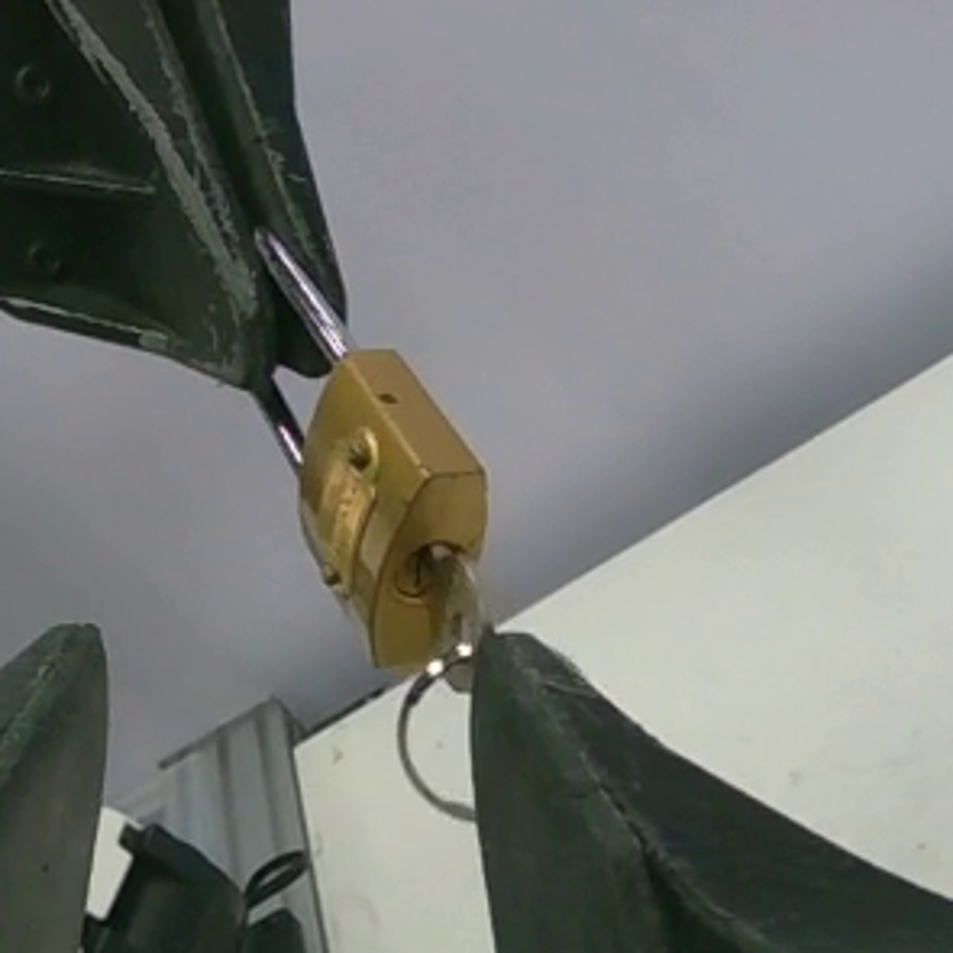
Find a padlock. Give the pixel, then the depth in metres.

[392, 499], 0.16 meters

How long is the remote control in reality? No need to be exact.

No remote control in view, so I can't say.

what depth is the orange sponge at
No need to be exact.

This photo doesn't show any orange sponge.

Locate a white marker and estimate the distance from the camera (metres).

I can't see the white marker here.

